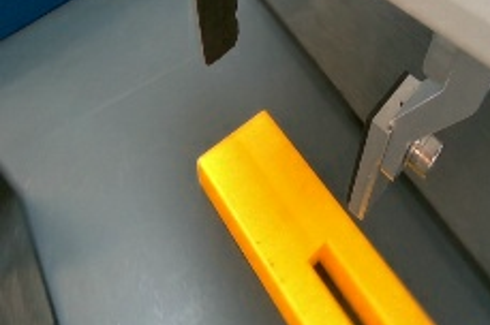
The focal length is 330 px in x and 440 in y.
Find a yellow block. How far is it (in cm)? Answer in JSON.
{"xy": [283, 219], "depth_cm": 18.3}
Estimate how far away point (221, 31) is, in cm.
14.9
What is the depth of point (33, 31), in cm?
26.3
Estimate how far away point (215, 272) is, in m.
0.189
